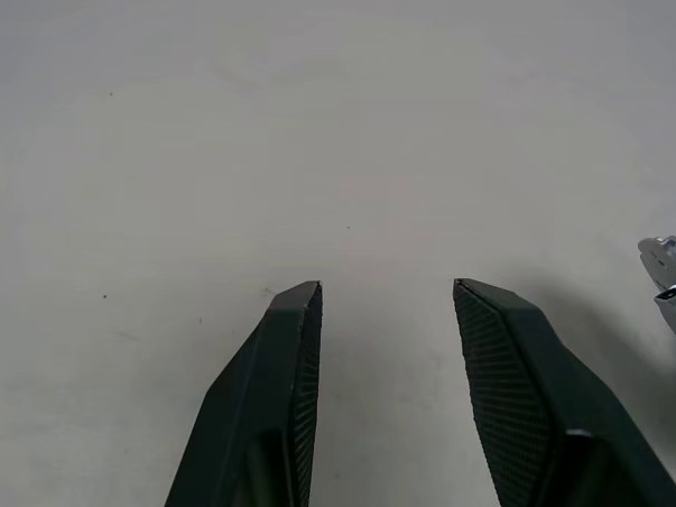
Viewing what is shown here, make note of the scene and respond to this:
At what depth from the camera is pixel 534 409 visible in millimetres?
62

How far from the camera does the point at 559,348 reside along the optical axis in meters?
0.067

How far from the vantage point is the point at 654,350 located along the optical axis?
18.4 centimetres

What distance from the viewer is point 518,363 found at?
0.220ft

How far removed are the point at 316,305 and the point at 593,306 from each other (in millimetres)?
158

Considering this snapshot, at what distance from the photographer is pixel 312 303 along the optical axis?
86 millimetres

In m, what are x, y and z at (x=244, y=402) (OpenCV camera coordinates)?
(-0.014, 0.022, 0.064)

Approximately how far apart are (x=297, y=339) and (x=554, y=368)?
0.039 metres

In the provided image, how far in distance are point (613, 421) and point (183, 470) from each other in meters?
0.059

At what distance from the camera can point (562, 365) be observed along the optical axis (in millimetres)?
65

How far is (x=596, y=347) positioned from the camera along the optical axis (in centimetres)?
18.1

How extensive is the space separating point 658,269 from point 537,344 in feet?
0.349

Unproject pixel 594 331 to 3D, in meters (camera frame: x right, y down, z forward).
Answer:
(0.110, 0.033, 0.186)

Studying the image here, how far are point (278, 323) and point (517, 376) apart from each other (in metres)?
0.039

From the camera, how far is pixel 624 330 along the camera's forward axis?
18.9 centimetres

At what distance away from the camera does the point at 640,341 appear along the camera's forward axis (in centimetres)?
18.6

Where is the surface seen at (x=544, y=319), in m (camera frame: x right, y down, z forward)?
(0.035, 0.011, 0.073)
